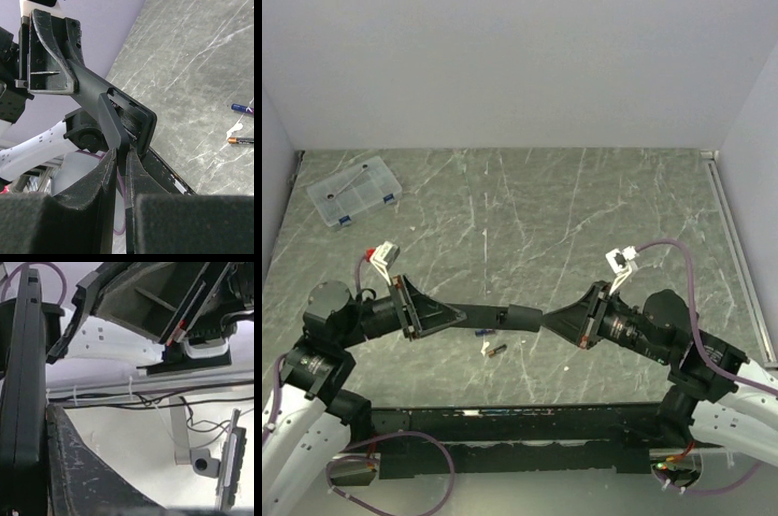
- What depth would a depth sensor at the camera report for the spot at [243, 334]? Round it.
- 0.90 meters.
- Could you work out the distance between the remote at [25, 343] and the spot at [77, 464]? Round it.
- 0.07 meters.
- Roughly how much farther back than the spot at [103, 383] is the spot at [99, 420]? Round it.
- 0.27 meters.
